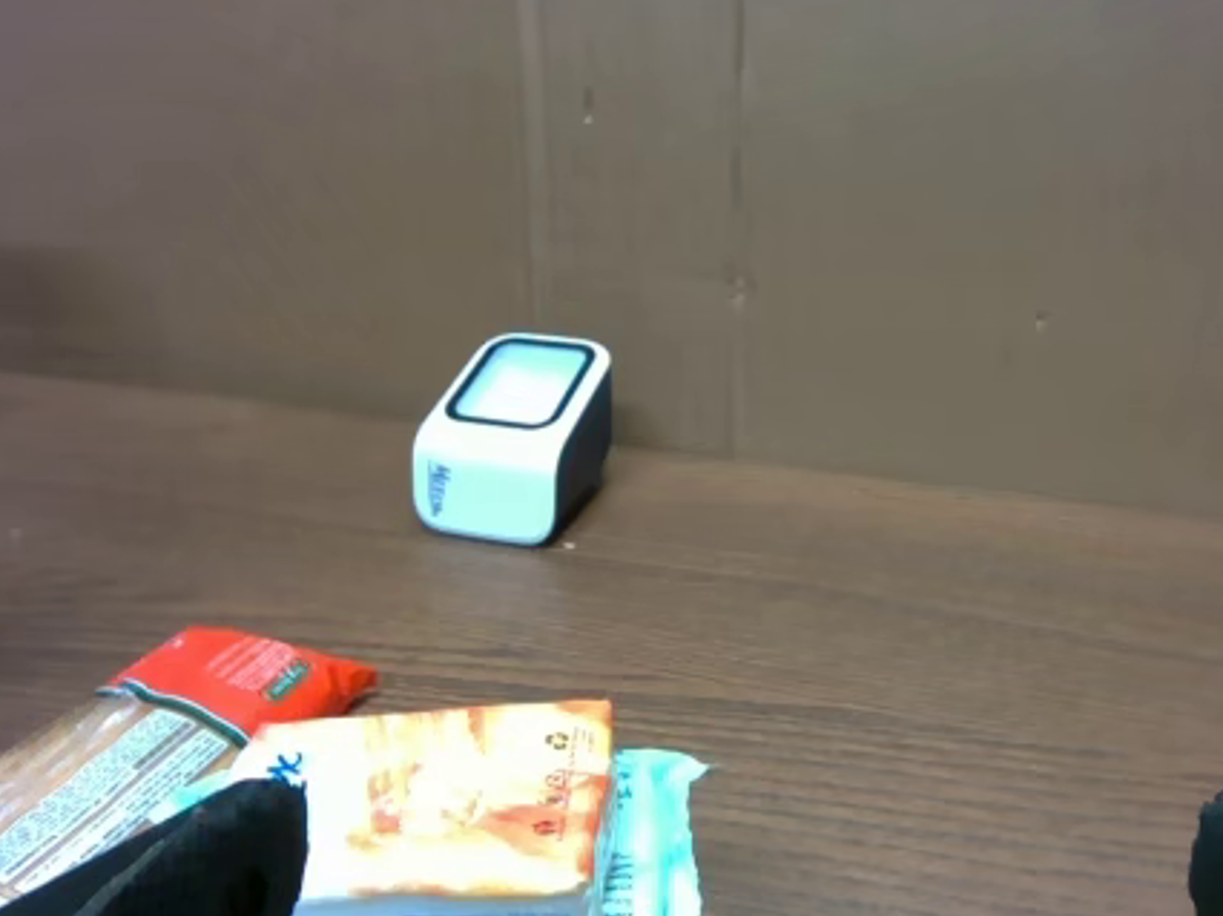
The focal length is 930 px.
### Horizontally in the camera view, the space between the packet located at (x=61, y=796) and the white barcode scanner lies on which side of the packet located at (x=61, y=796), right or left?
Right

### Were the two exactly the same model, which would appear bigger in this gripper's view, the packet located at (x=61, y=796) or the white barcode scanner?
The packet

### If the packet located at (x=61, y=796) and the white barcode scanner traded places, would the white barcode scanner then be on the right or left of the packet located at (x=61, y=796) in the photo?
Left

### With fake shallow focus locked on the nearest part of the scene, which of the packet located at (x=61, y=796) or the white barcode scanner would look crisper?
The packet

